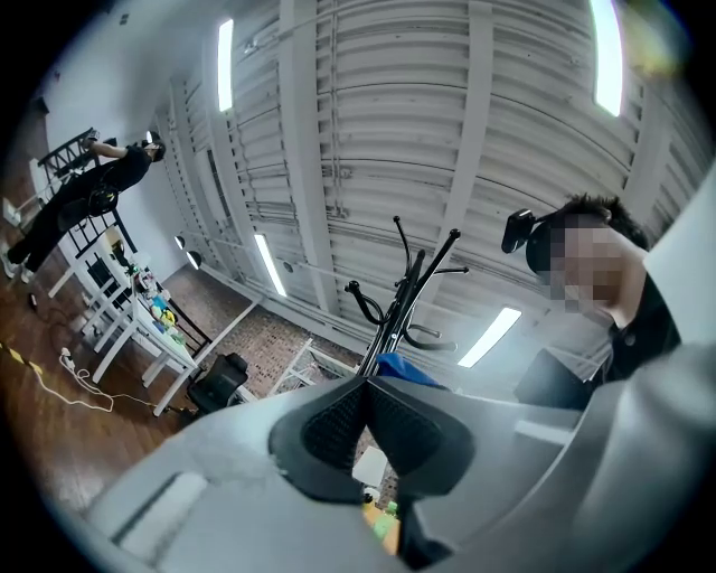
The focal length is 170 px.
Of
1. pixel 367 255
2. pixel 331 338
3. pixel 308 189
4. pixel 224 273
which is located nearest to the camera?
pixel 308 189

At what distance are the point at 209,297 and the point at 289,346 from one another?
3.121m

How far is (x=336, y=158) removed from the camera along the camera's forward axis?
1576 mm

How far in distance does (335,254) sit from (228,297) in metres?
3.572

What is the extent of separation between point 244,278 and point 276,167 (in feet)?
10.867

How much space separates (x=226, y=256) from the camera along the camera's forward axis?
3.915 meters

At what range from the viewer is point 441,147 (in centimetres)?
113.9

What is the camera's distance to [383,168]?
148.4 centimetres

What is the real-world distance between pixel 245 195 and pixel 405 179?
9.380 feet

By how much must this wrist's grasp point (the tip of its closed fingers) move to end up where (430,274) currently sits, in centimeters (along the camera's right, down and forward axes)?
(12.9, -9.3, 23.8)

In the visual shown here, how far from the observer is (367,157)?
1461 millimetres

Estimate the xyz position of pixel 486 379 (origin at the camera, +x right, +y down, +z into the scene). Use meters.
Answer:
(2.023, 1.470, 2.318)

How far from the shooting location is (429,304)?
1883 millimetres

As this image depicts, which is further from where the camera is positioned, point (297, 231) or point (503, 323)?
point (297, 231)

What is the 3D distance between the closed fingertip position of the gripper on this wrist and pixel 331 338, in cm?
335.0

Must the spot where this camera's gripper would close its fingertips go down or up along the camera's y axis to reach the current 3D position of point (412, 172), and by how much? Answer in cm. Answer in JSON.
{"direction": "up", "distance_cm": 121.9}

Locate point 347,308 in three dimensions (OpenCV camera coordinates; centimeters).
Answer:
(-38.1, 31.0, 338.7)

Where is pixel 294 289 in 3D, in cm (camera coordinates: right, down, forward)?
(-161.6, -8.5, 364.9)

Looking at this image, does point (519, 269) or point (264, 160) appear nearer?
point (519, 269)

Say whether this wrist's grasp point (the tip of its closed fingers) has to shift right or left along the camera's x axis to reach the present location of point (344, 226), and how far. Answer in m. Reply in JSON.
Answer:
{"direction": "left", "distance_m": 0.306}

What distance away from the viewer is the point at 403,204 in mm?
1655

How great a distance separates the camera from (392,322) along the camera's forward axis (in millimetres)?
350

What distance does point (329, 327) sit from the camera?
3.450m

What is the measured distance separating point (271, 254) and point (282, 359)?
6.398ft

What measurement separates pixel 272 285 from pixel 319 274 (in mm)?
1954

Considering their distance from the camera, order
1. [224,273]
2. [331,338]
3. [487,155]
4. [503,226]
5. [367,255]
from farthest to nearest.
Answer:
[224,273] > [331,338] > [367,255] > [503,226] > [487,155]

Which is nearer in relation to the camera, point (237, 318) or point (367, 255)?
point (367, 255)
